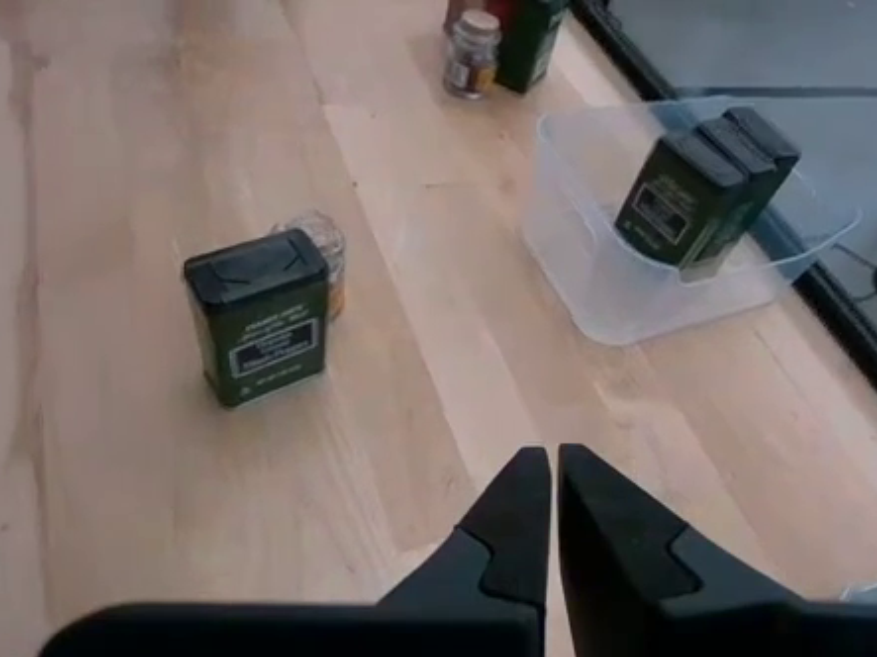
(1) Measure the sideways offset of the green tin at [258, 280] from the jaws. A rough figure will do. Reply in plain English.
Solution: Close to 0.11 metres left.
